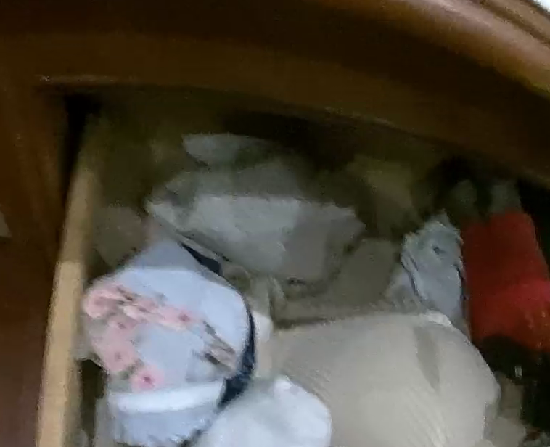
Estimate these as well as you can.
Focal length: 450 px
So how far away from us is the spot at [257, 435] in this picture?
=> Around 17.0 centimeters.
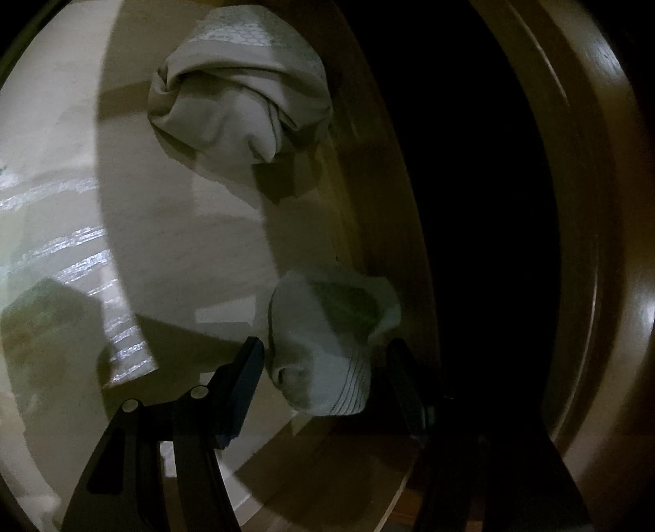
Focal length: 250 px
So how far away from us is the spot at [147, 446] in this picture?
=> Around 4.9 centimeters.
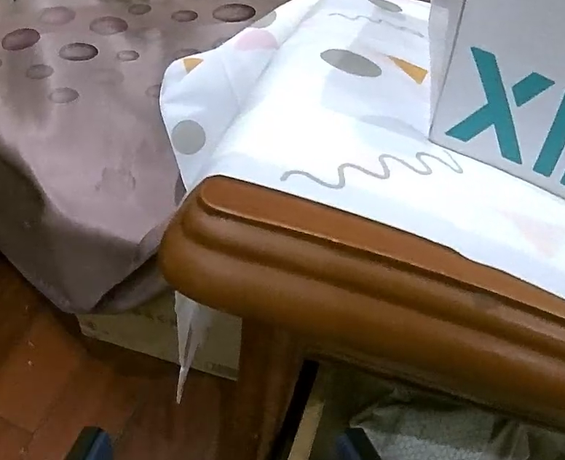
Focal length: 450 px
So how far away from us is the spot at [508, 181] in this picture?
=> Around 15.9 centimeters.
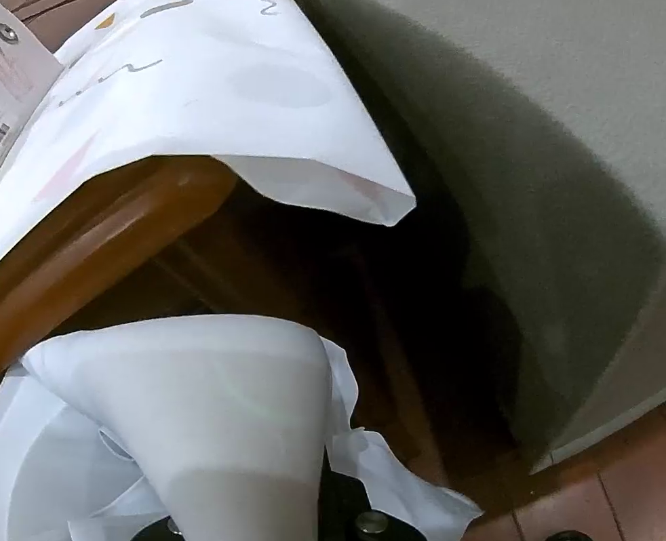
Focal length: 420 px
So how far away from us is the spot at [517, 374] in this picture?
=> Around 25.2 centimeters.
